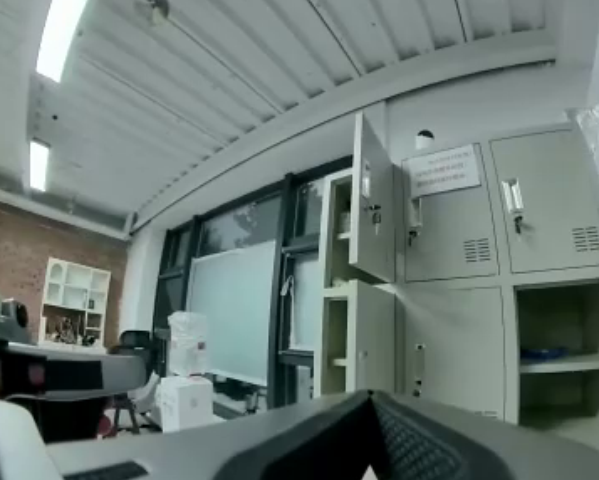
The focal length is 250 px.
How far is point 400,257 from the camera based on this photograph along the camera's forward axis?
702 mm

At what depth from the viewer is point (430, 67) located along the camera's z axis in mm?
1266

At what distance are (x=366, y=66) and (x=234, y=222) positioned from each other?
203.7 centimetres

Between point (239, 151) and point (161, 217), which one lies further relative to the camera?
point (161, 217)

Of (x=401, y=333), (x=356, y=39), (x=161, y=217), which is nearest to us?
(x=401, y=333)

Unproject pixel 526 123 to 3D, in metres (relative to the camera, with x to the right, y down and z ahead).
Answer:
(1.074, -0.640, 0.902)

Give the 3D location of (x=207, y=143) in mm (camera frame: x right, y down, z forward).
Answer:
(-938, -954, 2552)

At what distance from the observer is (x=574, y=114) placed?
474mm

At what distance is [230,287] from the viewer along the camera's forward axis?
2.588 meters

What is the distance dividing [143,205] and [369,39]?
13.004 ft

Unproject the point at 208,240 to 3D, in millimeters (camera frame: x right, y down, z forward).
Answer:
(-1122, -1, 3225)

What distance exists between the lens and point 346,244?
1015 millimetres

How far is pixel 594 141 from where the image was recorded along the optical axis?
406mm

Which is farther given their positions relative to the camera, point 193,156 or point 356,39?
point 193,156

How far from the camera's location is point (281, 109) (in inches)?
80.70

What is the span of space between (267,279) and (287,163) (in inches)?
40.01

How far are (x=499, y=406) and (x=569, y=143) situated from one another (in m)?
0.761

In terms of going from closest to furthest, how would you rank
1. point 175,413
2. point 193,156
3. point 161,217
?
point 175,413
point 193,156
point 161,217

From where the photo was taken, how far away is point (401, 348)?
61.3 centimetres

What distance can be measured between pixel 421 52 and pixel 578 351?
1838mm

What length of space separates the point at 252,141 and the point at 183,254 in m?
2.065

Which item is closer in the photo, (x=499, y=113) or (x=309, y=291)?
(x=499, y=113)

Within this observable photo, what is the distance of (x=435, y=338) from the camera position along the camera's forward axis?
0.560 metres
